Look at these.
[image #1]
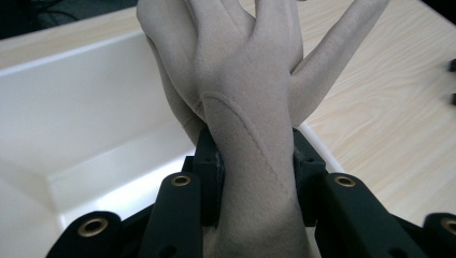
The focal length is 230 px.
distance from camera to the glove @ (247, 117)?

0.082m

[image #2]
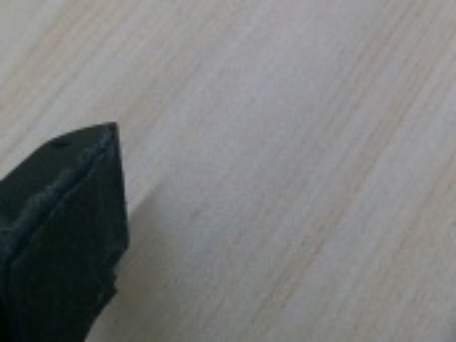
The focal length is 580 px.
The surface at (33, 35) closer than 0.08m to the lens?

no

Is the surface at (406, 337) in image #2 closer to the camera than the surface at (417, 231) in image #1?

no

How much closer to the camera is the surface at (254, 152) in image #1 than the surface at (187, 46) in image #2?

0.046m

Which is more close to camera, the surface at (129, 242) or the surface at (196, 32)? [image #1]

the surface at (129, 242)

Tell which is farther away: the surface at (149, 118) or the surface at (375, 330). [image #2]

the surface at (149, 118)

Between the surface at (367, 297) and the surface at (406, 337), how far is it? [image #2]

0.009m

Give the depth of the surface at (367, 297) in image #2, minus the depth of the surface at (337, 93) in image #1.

-0.263m

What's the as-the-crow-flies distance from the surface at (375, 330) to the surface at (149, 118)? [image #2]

0.060m

